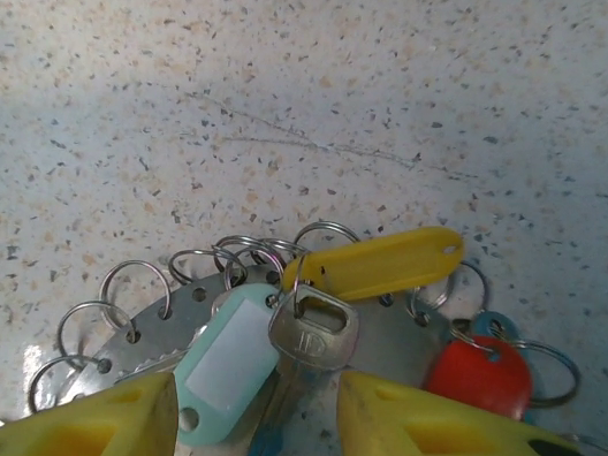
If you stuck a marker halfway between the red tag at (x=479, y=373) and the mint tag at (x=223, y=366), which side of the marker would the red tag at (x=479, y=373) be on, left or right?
Right.

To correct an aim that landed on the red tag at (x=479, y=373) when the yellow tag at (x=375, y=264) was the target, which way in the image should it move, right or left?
Left.

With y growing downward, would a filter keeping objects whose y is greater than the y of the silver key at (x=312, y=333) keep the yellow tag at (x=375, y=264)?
No.

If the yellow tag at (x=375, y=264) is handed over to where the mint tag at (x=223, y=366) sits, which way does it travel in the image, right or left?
Left.

